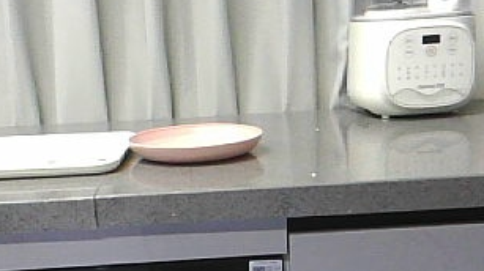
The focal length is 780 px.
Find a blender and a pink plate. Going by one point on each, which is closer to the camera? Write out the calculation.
Blender: at (413, 21), depth ≈ 129.8 cm
Pink plate: at (221, 145), depth ≈ 104.9 cm
Depths: 104.9 < 129.8
Closer: pink plate
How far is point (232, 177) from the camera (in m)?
0.98
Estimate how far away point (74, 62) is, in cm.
149.8
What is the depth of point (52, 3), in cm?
146.8
